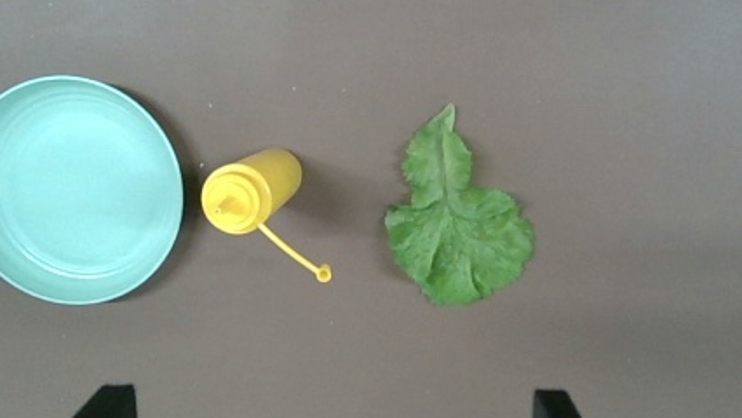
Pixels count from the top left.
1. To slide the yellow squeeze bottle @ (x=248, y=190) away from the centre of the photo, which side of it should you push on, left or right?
right
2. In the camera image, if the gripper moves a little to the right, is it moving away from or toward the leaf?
toward
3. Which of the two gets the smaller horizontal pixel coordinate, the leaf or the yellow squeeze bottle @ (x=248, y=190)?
the yellow squeeze bottle
